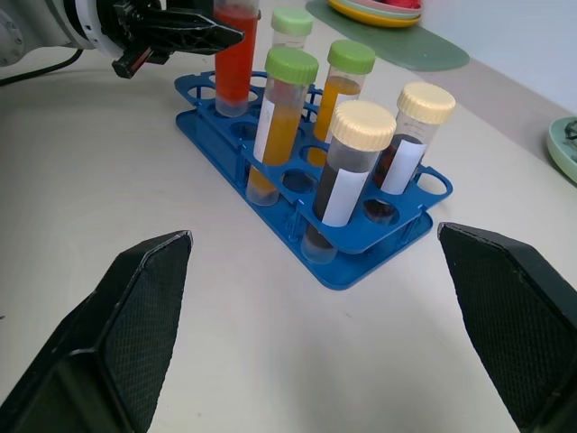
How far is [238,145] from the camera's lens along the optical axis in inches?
10.82

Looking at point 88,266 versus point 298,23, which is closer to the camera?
point 88,266

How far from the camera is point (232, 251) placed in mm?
260

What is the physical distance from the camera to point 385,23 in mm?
647

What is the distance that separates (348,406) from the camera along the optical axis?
0.197 metres

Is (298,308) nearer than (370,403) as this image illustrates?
No

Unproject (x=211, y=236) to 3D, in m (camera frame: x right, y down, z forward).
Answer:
(-0.054, 0.013, 0.266)

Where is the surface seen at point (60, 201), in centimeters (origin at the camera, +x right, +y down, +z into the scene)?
(-16.7, -1.4, 26.4)

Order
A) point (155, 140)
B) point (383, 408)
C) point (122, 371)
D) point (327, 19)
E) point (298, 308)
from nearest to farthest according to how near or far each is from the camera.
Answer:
1. point (122, 371)
2. point (383, 408)
3. point (298, 308)
4. point (155, 140)
5. point (327, 19)

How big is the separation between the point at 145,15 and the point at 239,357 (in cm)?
23.7

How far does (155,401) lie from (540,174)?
0.473m

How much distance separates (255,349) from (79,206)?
17.0cm

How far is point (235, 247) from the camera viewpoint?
26.3 centimetres

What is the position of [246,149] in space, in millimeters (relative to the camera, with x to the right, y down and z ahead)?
(-28, -54, 273)

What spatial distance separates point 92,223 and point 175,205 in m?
0.060

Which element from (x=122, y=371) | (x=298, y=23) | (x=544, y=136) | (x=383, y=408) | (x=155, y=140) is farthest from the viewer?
(x=544, y=136)

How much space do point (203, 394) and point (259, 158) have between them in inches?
6.33

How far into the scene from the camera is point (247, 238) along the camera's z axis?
270 mm

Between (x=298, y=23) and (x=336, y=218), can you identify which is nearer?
(x=336, y=218)

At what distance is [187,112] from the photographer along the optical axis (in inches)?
14.22

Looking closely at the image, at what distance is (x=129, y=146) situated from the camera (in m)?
0.319

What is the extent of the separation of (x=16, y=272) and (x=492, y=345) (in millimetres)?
258

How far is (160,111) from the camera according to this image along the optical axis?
1.196 ft
